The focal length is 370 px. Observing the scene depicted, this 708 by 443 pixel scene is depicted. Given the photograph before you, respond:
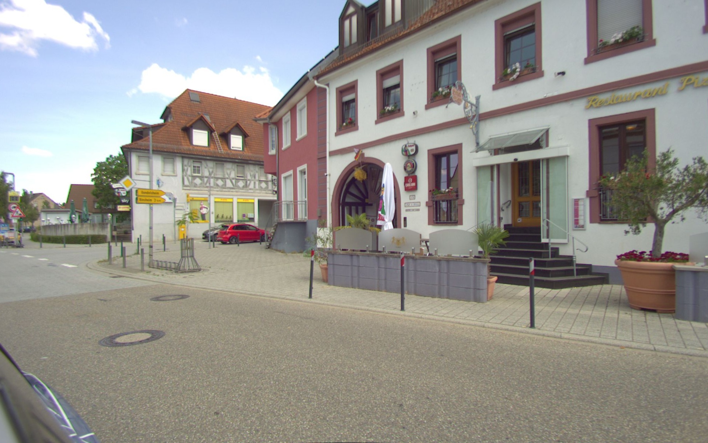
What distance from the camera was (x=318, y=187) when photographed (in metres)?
16.3

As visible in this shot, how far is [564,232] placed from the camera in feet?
30.7

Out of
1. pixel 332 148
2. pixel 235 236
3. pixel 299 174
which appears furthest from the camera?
pixel 235 236

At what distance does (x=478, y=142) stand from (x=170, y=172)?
27.9m

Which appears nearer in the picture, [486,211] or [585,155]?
[585,155]

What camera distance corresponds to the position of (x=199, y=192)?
32628 mm

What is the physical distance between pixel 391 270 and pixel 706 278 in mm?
5055

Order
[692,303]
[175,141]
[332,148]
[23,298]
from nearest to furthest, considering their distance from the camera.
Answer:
[692,303], [23,298], [332,148], [175,141]

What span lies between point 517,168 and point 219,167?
28807mm

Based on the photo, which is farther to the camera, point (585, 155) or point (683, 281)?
point (585, 155)

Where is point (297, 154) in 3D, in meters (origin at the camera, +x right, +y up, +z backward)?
(-2.63, 3.30, -18.90)

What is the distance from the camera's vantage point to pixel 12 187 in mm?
29088

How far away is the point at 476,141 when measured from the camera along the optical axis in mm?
11051

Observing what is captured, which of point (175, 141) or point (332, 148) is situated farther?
point (175, 141)

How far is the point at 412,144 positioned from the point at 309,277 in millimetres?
5726

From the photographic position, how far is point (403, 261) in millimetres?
7826

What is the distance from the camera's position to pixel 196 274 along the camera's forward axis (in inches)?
433

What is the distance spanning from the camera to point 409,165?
41.3 ft

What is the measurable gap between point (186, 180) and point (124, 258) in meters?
17.2

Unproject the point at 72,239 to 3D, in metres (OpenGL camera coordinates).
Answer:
(-22.27, -1.51, -29.68)

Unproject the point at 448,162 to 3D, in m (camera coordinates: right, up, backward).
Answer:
(3.87, 2.18, -14.20)

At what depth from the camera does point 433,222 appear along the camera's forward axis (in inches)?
478

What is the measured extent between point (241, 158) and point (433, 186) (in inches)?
1042
